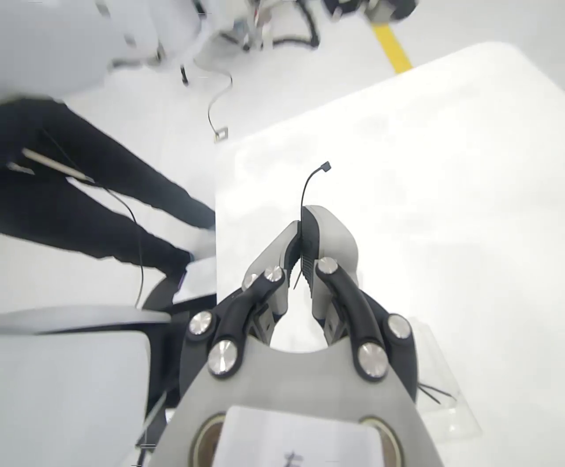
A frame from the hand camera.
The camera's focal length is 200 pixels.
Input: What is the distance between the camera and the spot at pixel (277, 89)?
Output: 1459 millimetres
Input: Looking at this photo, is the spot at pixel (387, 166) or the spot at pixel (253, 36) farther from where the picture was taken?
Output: the spot at pixel (253, 36)
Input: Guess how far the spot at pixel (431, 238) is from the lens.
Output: 273 millimetres
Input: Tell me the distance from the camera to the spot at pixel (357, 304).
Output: 71 millimetres
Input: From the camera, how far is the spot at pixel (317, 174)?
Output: 360 millimetres
